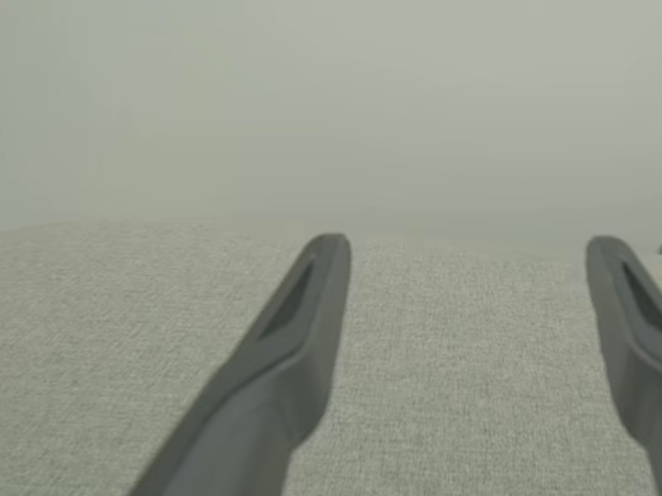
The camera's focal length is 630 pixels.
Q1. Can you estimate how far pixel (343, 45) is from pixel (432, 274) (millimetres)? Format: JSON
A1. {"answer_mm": 360}

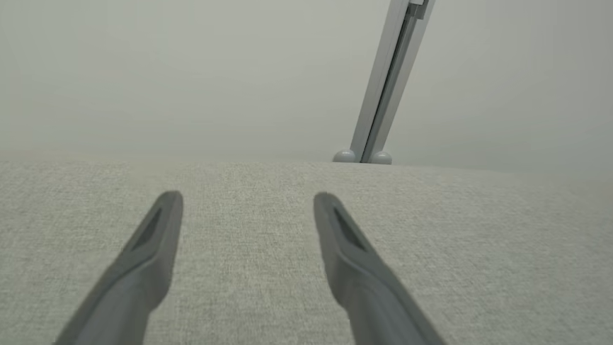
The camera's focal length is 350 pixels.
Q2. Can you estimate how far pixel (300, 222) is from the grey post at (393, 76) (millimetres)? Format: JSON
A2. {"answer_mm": 442}

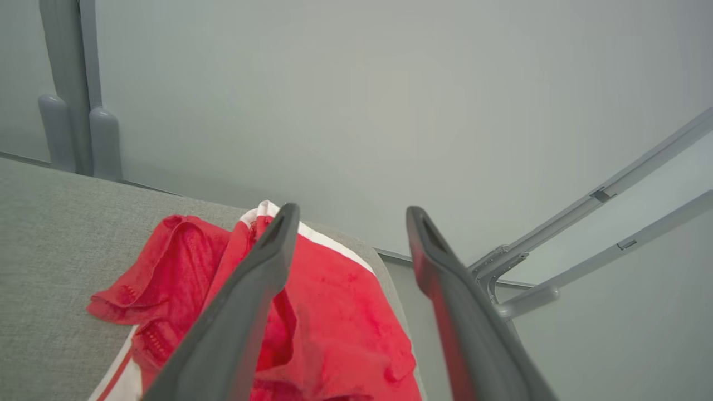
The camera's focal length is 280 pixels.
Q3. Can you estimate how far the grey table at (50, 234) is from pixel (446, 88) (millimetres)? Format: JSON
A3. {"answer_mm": 506}

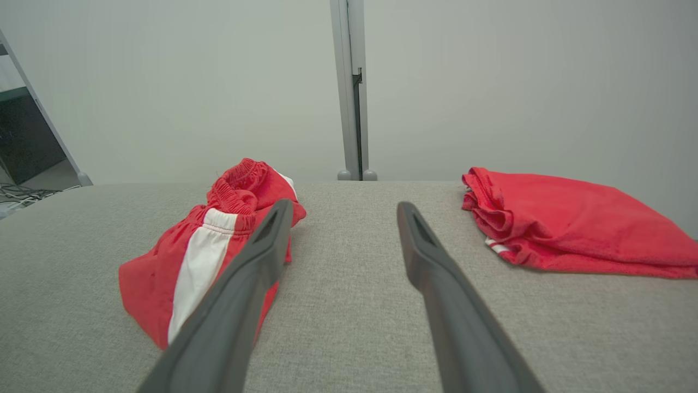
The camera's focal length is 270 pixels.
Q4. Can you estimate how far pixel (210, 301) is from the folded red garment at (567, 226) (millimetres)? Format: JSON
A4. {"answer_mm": 311}

